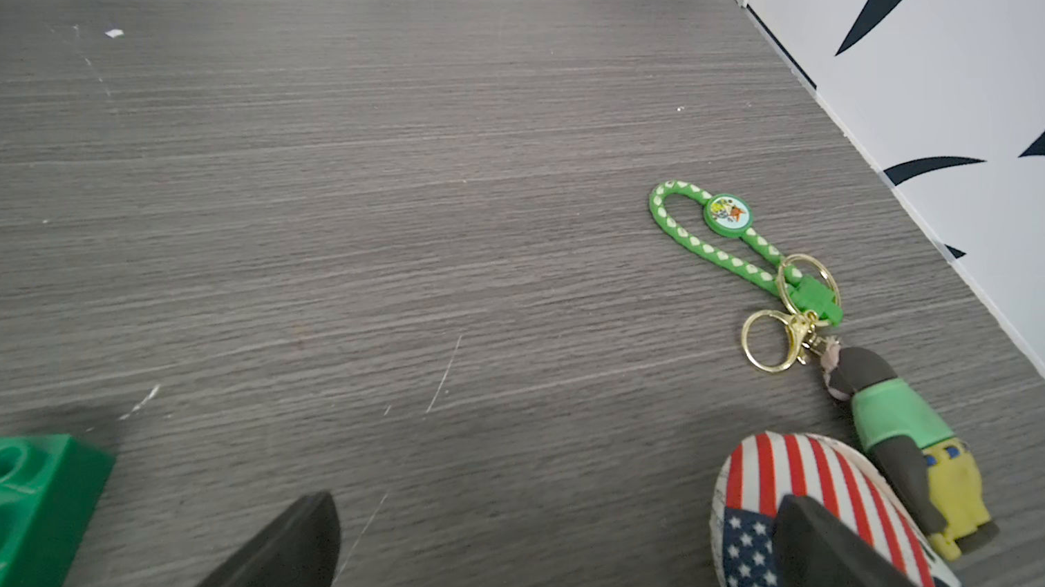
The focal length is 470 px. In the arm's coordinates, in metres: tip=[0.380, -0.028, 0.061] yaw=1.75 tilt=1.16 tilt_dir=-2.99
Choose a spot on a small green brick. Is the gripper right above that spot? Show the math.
Small green brick: at (20, 478)
Where the gripper would land: (554, 563)
Error right in the image: about -0.134 m
Error up in the image: about 0.010 m
Image right, in the arm's axes = (cos(yaw), sin(yaw)) = (cos(1.75), sin(1.75)) = (-0.178, 0.984)
Image up, in the arm's axes = (-sin(yaw), cos(yaw)) = (-0.984, -0.178)
Move = error right * image right + error up * image up = -0.134 * (-0.178, 0.984) + 0.010 * (-0.984, -0.178) = (0.014, -0.134) m
Target = tip + move = (0.380, -0.028) + (0.014, -0.134) = (0.394, -0.162) m
Length of the move = sqrt(0.014^2 + (-0.134)^2) = 0.135 m
Lined up (within 0.02 m)? 0.135 >= 0.02, so no
